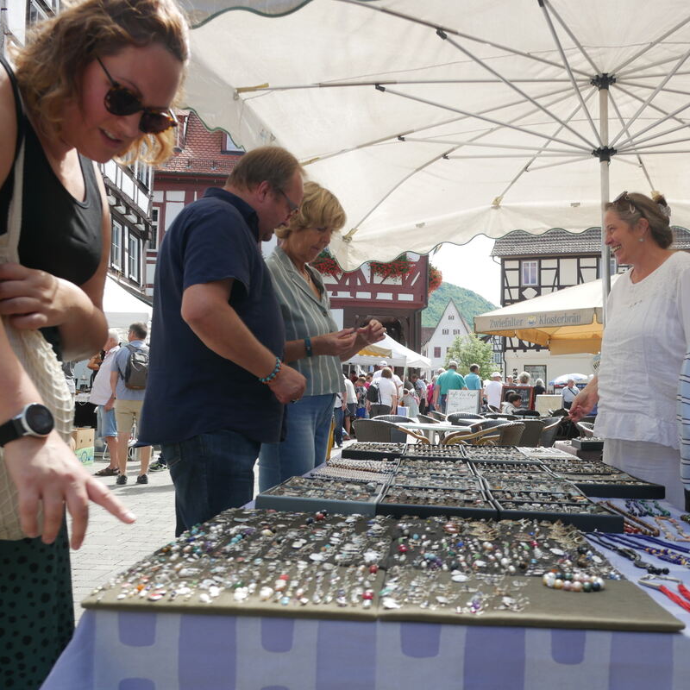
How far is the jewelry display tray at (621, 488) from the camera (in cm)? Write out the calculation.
Opposite edges: (573, 484), (663, 486)
Actual size ≈ 26.5 cm
Size in pixels = sqrt((663 - 573)^2 + (486 - 484)^2) = 90 px
Focal length ≈ 740 px
Distance = focal length * actual size / size in pixels = 740 * 26.5 / 90 = 217.9 cm
